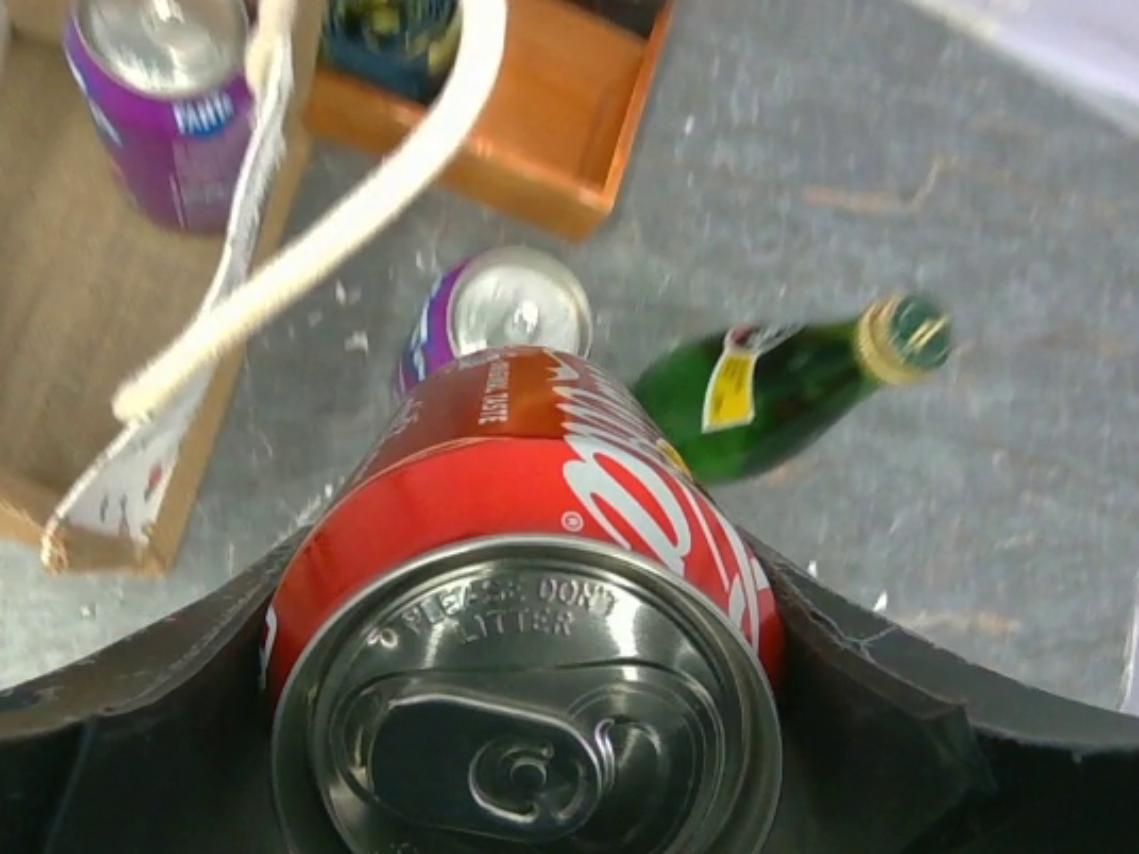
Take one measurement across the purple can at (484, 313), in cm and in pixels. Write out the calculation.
True span ≈ 6.2 cm
Edges: (416, 328), (582, 293)
Apparent span = sqrt((582 - 416)^2 + (328 - 293)^2) = 170 px
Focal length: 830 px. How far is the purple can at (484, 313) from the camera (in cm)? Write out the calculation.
Depth = focal length * true span / apparent span = 830 * 6.2 / 170 = 30.3 cm
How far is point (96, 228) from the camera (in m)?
0.362
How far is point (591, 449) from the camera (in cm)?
9.9
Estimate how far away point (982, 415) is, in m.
0.498
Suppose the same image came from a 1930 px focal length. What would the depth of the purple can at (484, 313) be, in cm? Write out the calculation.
Depth = focal length * true span / apparent span = 1930 * 6.2 / 170 = 70.4 cm
